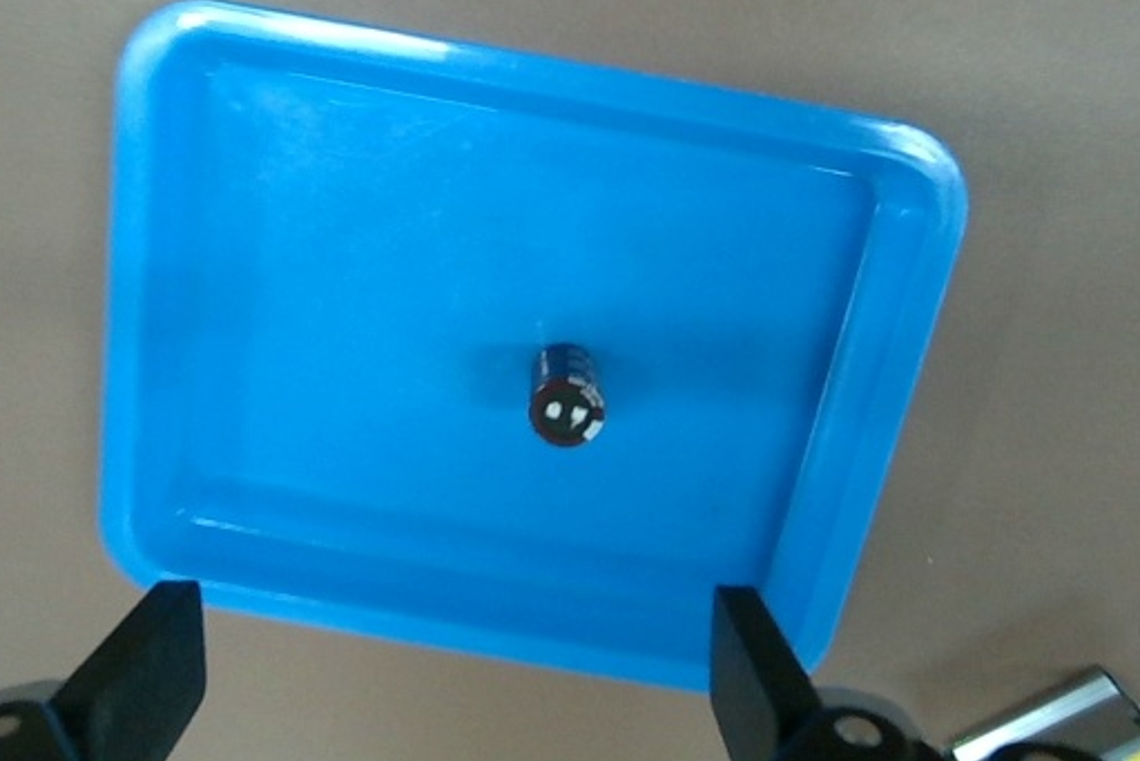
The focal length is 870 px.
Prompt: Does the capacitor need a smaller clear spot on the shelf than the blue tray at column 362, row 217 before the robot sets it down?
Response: yes

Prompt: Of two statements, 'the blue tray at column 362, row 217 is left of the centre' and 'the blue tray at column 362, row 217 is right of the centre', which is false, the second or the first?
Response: the second

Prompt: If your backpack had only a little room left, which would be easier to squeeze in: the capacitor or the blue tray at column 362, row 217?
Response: the capacitor

